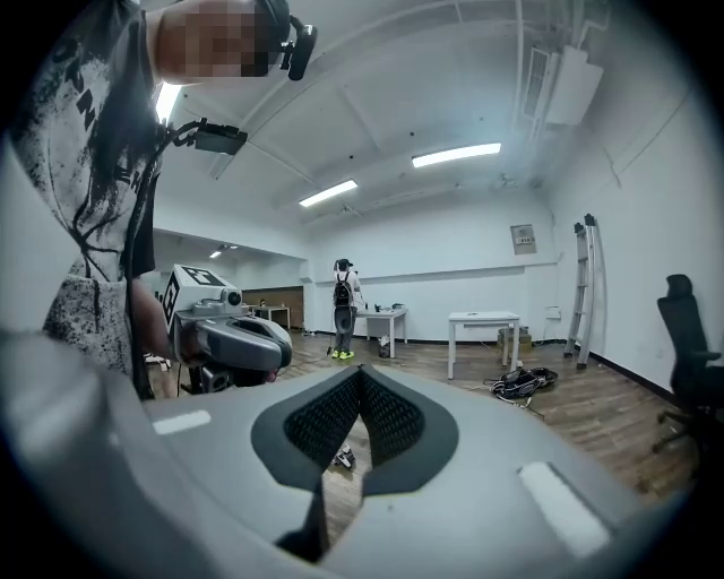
Input: Can you tell how far the spot at pixel 379,189 is from the camera (meters)?
Output: 3.32 m.
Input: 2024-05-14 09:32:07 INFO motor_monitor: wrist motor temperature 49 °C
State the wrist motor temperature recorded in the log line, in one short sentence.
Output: The wrist motor temperature was 49 °C.
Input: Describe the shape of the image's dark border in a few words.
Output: Dark, rounded fisheye vignette
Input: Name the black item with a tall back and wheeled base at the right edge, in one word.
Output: Chair
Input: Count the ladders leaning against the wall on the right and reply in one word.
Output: One
Input: Please report the distance between the lens and the person @ 343,294. Give it in meters.
Output: 2.90 m.
